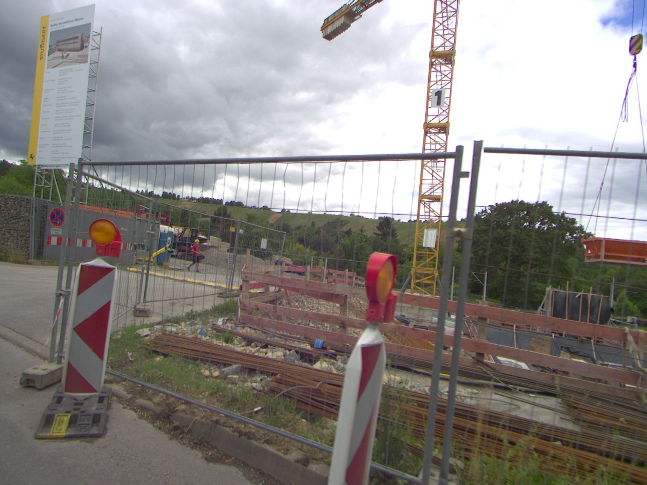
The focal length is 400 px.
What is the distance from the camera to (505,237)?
237ft

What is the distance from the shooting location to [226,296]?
1007 cm

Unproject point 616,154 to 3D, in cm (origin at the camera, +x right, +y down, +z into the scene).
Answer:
(134, -39, 191)

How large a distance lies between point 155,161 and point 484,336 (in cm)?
468

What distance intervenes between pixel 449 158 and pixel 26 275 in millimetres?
10935

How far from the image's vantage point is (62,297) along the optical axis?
7.37 m

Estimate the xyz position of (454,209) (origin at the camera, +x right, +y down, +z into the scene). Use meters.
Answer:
(0.70, -0.17, 2.19)

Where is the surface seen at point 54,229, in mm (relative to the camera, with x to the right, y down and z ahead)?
(-8543, -395, 12260)

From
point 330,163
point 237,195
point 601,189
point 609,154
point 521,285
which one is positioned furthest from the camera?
point 521,285

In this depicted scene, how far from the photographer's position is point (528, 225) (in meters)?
74.3

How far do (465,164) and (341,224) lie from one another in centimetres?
79

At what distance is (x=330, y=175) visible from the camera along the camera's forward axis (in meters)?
2.49

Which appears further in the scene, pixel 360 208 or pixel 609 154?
pixel 360 208

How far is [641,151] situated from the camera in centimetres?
185

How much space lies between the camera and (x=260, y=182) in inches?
107

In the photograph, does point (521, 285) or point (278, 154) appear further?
point (521, 285)

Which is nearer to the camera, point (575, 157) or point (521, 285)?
point (575, 157)

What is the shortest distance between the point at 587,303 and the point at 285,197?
168 feet

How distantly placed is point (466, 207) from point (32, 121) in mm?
17798

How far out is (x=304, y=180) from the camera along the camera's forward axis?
8.27 feet

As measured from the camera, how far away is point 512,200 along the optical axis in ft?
254

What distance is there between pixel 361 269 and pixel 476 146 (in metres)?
73.4

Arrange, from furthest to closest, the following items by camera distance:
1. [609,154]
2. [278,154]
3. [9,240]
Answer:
[9,240] > [278,154] > [609,154]
